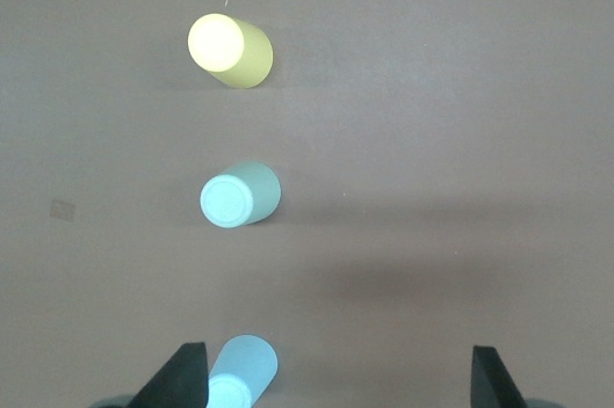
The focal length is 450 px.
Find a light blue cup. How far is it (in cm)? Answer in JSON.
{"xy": [240, 196], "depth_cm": 46.2}
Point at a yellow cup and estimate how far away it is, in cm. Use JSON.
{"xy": [228, 46], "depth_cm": 44.1}
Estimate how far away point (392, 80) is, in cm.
52.7
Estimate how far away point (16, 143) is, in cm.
54.6
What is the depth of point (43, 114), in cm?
54.1
